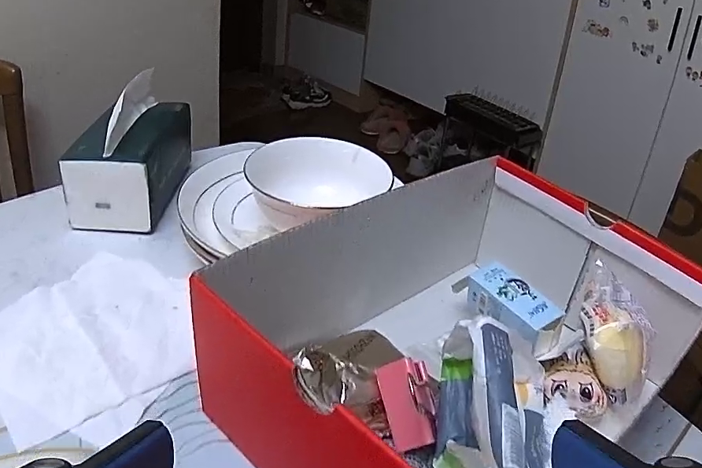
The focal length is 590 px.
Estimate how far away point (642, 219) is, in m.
1.862
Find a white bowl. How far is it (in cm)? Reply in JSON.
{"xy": [317, 182], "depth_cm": 48.4}
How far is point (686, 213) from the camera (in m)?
1.579
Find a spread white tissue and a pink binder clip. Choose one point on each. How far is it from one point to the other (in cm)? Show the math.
Spread white tissue: pixel (87, 334), depth ≈ 39.4 cm
Pink binder clip: pixel (409, 399), depth ≈ 32.8 cm
Offset in the image plane ≈ 22.7 cm
Depth offset = 39.4 - 32.8 = 6.6 cm
Distance = √(offset in the image plane² + depth offset²) = √(22.7² + 6.6²) = 23.6 cm
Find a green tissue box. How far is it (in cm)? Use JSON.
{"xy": [127, 167], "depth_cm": 46.8}
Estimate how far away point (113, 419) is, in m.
0.346
